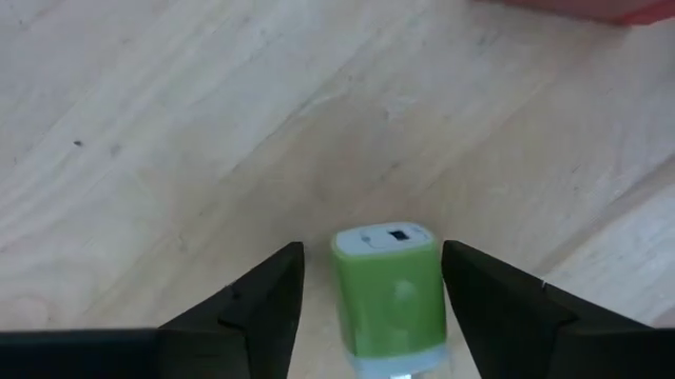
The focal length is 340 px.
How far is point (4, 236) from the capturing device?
107mm

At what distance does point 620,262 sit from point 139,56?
0.554 feet

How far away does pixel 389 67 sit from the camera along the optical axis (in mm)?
102

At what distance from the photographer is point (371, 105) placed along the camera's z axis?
0.341 ft

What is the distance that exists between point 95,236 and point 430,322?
10.6 cm

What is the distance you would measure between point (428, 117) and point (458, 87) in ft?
0.041

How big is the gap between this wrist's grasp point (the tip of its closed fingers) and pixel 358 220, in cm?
1.1

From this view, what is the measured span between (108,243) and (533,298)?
12.0cm

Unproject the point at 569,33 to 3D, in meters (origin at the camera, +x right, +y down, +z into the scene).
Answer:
(0.069, -0.048, 0.102)

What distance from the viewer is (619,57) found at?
10.4cm

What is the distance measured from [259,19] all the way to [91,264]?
0.094m

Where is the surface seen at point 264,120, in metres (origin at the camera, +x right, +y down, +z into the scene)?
(-0.023, -0.022, 0.104)

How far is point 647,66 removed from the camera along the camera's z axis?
4.11 inches

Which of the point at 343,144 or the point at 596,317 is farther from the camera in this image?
the point at 343,144

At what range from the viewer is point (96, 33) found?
9.7 centimetres

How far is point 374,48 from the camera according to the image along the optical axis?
10.1 centimetres

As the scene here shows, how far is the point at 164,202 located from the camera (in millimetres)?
107

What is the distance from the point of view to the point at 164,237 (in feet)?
0.358

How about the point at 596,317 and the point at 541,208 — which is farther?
the point at 541,208

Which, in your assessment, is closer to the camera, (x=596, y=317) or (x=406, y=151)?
(x=596, y=317)

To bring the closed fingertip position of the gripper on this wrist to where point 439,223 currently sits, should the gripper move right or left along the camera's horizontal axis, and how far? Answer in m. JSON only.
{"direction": "right", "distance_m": 0.022}

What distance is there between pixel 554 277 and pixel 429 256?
0.060 meters

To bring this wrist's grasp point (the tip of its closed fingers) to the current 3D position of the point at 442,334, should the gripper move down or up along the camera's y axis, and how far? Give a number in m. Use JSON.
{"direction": "down", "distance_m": 0.018}

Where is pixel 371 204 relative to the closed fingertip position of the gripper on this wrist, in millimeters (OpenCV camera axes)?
(0, -15, 0)

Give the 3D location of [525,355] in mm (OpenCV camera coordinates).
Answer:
(36, 32, 66)
